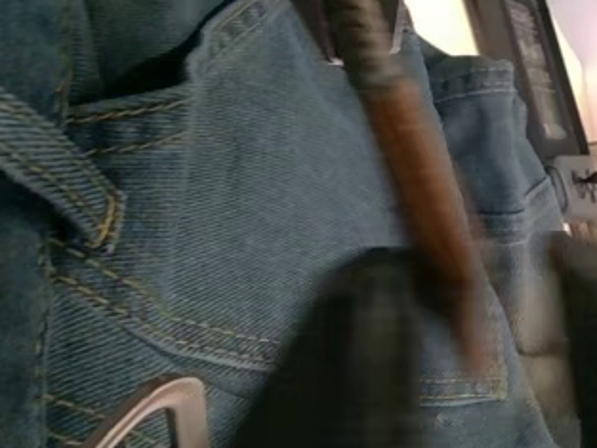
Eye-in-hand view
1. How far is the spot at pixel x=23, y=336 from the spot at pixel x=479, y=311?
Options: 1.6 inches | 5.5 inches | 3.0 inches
3.0 inches
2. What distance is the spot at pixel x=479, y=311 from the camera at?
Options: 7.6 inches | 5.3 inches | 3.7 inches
3.7 inches
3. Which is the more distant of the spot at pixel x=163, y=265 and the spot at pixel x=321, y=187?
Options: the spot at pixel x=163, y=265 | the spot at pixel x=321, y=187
the spot at pixel x=321, y=187
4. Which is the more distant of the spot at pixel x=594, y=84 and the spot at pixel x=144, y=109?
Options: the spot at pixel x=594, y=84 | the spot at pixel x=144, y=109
the spot at pixel x=594, y=84
